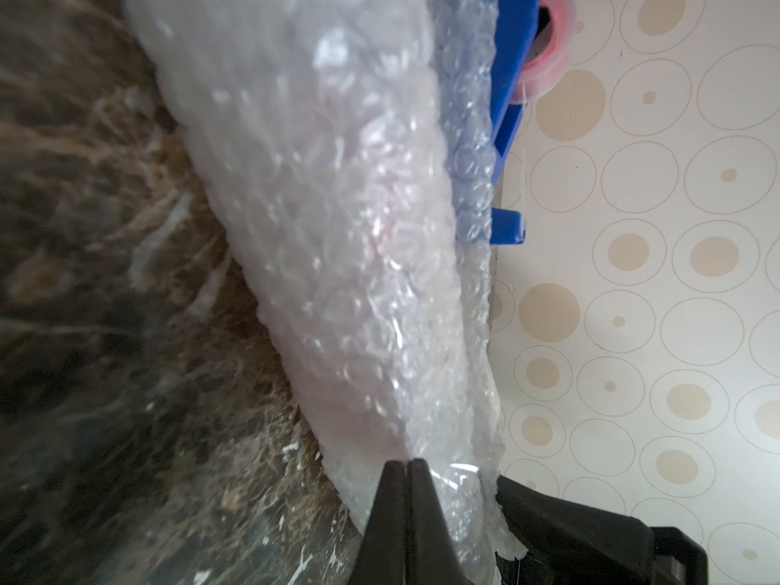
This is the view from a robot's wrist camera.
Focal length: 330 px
Given the gripper's current pointing direction, how far ahead of the fingertips is the pink-cored tape roll at (x=544, y=71)? Answer: The pink-cored tape roll at (x=544, y=71) is 0.115 meters ahead.
Q: lateral offset of the pink-cored tape roll at (x=544, y=71) from the end effector's fingertips. Answer: Close to 0.066 meters right.
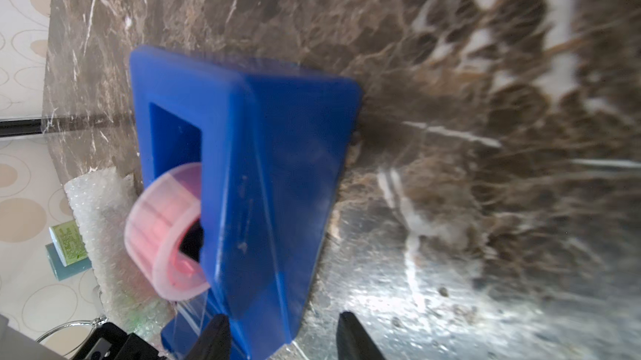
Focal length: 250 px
Given the gripper's current pointing direction, how far ahead of the fingertips is the bubble wrap at (x=100, y=193)? Answer: The bubble wrap at (x=100, y=193) is 0.169 meters ahead.
Q: lateral offset of the bubble wrap at (x=100, y=193) from the end effector's fingertips. Answer: Close to 0.197 meters left.
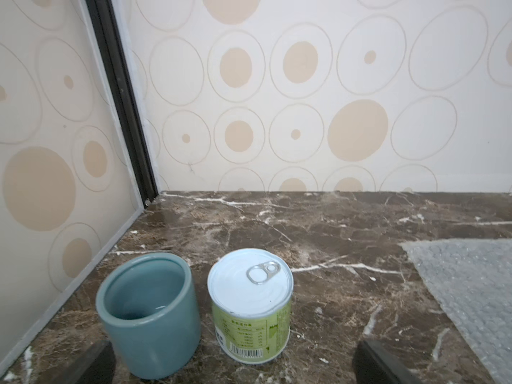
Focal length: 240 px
Given the gripper's current pointing direction, how far ahead of the fingertips is the bubble wrap at (x=506, y=287)? Answer: The bubble wrap at (x=506, y=287) is 0.134 meters ahead.
Q: lateral offset of the bubble wrap at (x=506, y=287) from the end effector's fingertips. Answer: Close to 0.289 meters right.
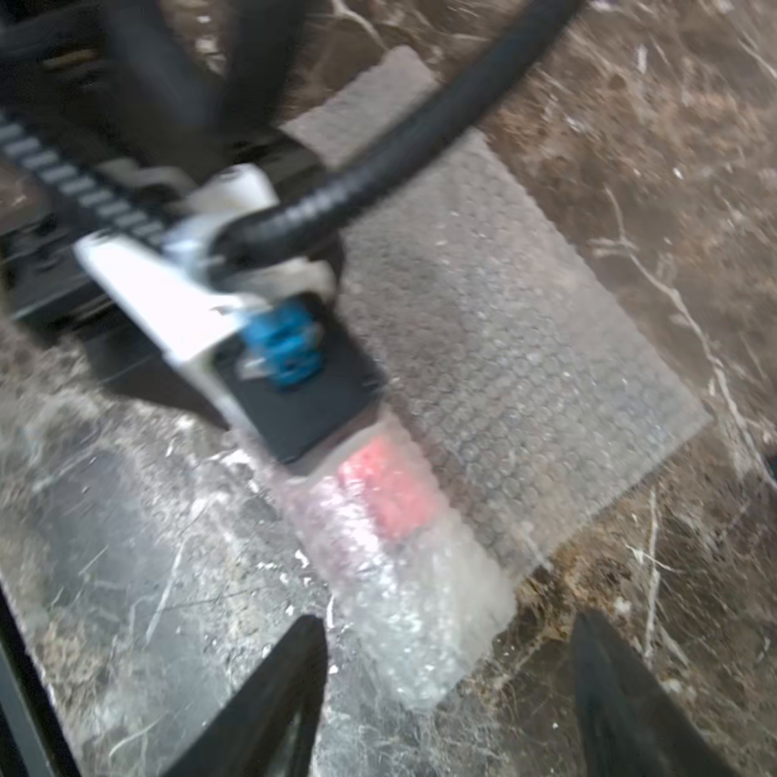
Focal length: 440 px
Given the gripper's current pointing direction, how far ahead of the fingertips is the bubble wrap at (x=543, y=406)? Answer: The bubble wrap at (x=543, y=406) is 0.163 meters ahead.
Q: lateral offset of the bubble wrap at (x=543, y=406) from the end effector's fingertips. Answer: Close to 0.054 meters right.
